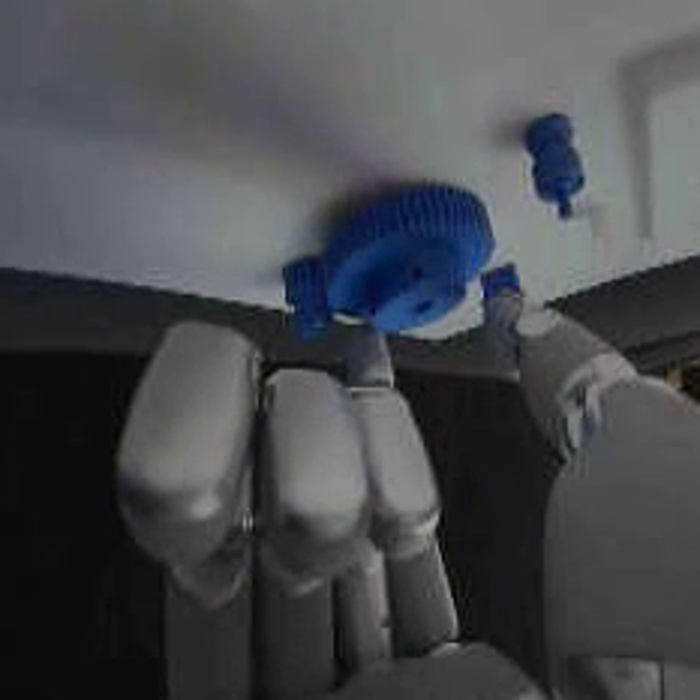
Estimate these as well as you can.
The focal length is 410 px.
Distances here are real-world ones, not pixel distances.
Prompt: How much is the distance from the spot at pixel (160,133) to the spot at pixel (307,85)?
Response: They're about 3 cm apart.

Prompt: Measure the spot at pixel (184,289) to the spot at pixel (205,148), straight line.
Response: It comes to 7 cm.

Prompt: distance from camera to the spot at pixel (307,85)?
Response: 8 cm, roughly.

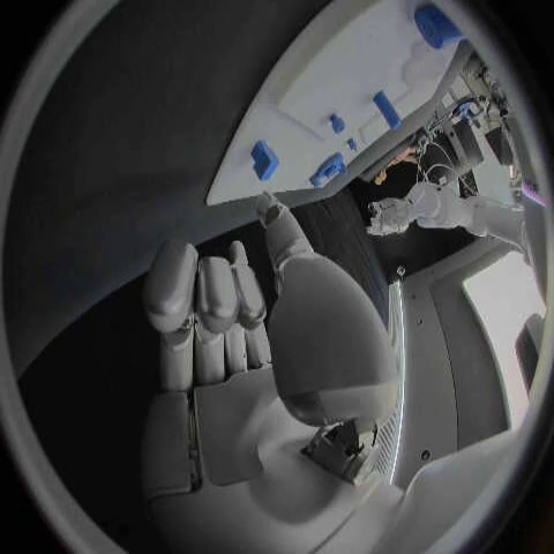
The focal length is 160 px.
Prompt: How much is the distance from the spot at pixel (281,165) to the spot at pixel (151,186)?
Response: They're about 15 cm apart.

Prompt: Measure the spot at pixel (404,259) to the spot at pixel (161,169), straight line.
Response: It comes to 340 cm.

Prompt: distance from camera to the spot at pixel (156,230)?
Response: 14 cm, roughly.

